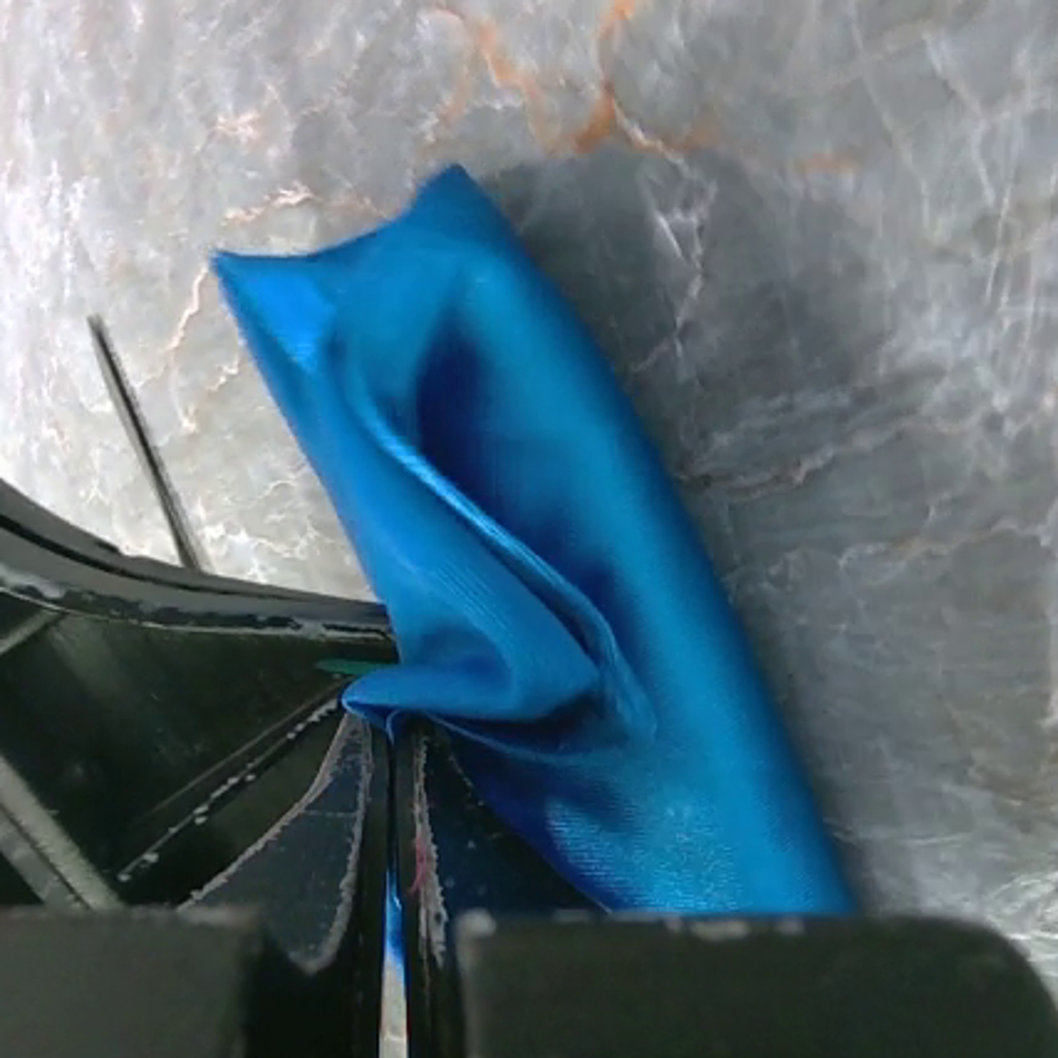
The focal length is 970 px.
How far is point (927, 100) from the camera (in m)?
0.096
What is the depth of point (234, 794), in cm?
15.5
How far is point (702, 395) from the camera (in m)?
0.132
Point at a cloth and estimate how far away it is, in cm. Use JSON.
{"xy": [524, 538], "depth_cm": 14.3}
